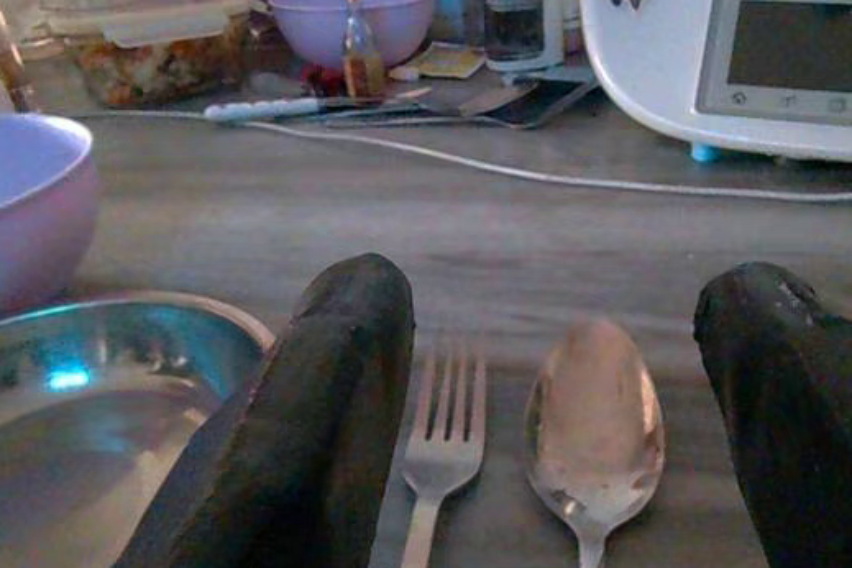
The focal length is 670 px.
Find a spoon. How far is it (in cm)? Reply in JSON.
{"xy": [593, 416], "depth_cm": 20.1}
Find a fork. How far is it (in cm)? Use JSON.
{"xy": [447, 440], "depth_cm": 19.9}
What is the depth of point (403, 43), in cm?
54.3
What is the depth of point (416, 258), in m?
0.303
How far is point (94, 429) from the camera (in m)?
0.202
